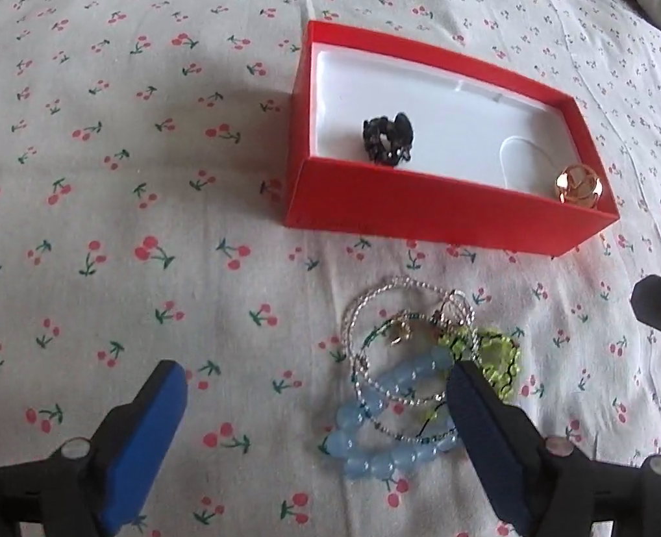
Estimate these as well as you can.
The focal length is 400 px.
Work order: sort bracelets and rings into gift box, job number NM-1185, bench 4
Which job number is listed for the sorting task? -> NM-1185
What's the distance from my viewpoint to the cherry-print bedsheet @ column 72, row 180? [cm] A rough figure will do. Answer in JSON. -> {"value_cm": 17}
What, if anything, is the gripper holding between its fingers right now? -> Nothing, it's open
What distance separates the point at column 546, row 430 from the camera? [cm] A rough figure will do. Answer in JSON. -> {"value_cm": 18}
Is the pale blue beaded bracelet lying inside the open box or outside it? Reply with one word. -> Outside
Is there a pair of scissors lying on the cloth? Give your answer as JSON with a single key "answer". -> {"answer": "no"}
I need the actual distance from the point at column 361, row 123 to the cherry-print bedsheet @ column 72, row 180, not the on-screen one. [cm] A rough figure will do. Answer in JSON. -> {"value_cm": 15}
